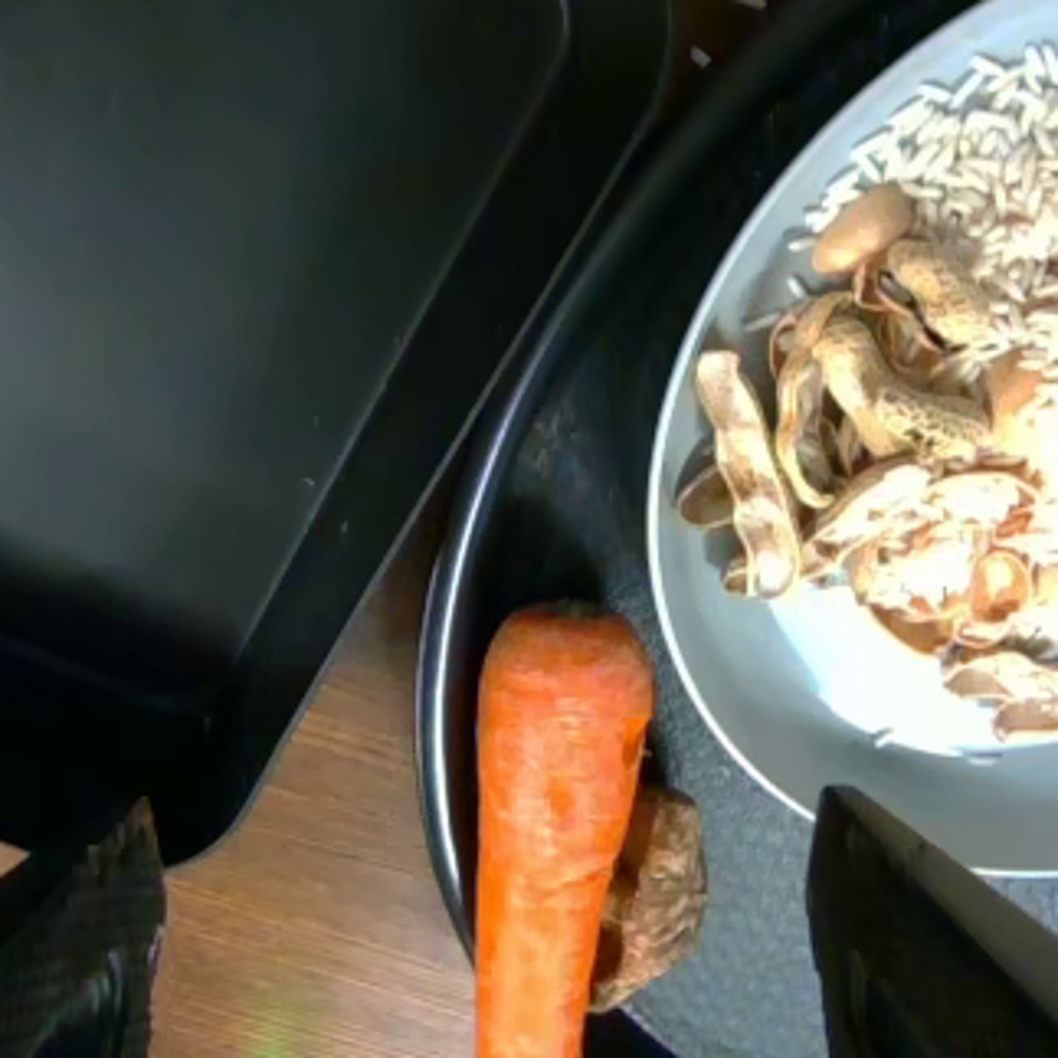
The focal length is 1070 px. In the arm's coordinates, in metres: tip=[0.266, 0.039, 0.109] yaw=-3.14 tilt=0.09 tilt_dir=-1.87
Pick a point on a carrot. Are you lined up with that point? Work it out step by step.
Carrot: at (568, 669)
Going straight down, the gripper lands at: (474, 459)
Offset right in the picture ≈ 0.017 m
Offset up in the picture ≈ -0.038 m
Picture right, in the arm's axes = (cos(yaw), sin(yaw)) = (cos(-3.14), sin(-3.14)) = (-1.000, -0.002)
Picture up, in the arm's axes = (-sin(yaw), cos(yaw)) = (0.002, -1.000)
Move = offset right * picture right + offset up * picture up = 0.017 * (-1.000, -0.002) + (-0.038) * (0.002, -1.000) = (-0.017, 0.038) m
Target = tip + move = (0.266, 0.039) + (-0.017, 0.038) = (0.249, 0.077) m
Distance to move = sqrt((-0.017)^2 + 0.038^2) = 0.042 m
Lined up (within 0.02 m)? 0.042 >= 0.02, so no
